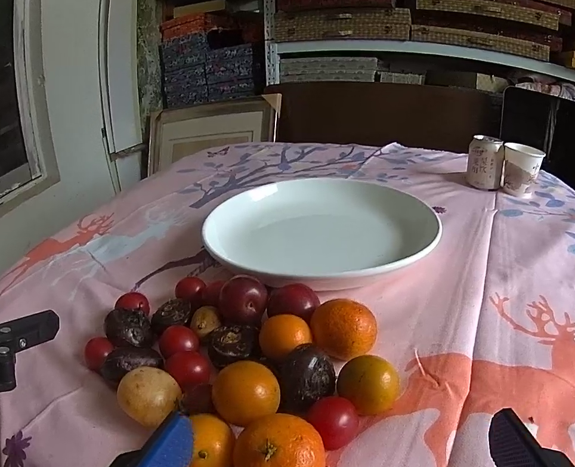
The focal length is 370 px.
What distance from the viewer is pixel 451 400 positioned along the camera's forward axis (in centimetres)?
19.5

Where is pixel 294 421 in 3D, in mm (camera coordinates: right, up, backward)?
(2, -89, -158)

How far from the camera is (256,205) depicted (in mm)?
477

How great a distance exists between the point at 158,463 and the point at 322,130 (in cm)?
146.3

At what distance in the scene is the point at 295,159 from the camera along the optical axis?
2.511ft

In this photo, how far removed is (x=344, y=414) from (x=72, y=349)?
9.70 inches

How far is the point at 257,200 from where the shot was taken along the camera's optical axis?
48.3cm

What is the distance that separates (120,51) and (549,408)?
1867 millimetres

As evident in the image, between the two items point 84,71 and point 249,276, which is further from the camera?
point 84,71

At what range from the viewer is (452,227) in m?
0.432

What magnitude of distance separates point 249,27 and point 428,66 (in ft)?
2.819

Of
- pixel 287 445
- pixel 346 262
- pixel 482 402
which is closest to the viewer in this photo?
pixel 287 445

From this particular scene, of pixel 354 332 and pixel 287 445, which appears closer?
pixel 287 445

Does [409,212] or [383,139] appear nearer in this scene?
[409,212]

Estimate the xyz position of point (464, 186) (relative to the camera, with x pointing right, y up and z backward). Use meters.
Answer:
(0.307, 0.094, -0.594)

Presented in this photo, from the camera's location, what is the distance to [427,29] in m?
1.164

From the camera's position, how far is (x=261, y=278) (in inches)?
11.94

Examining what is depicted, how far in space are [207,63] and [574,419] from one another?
1823 millimetres

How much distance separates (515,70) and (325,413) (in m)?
1.530

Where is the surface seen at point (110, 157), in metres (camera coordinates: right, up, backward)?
(-0.820, 0.385, -1.547)

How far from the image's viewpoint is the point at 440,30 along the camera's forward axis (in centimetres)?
114.9

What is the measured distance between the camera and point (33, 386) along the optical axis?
0.752 ft

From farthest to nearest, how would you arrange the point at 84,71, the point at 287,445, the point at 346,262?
the point at 84,71
the point at 346,262
the point at 287,445
